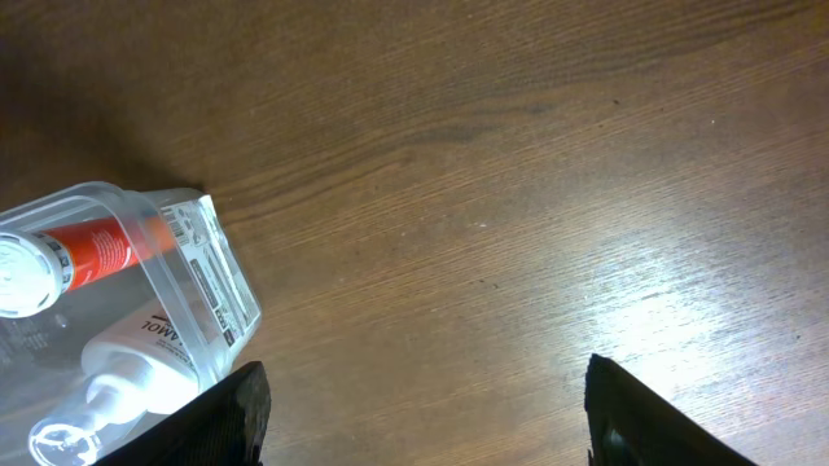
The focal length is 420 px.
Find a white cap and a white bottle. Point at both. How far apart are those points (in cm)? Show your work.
White cap: at (30, 263), depth ≈ 15.9 cm
White bottle: at (143, 377), depth ≈ 20.8 cm
Gap across the image ≈ 6.2 cm
Depth gap = 20.8 - 15.9 = 4.9 cm
Total distance = √(gap across the image² + depth gap²) = √(6.2² + 4.9²) = 7.9 cm
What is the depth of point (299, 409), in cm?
33.0
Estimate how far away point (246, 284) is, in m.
0.299
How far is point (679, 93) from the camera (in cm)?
27.6
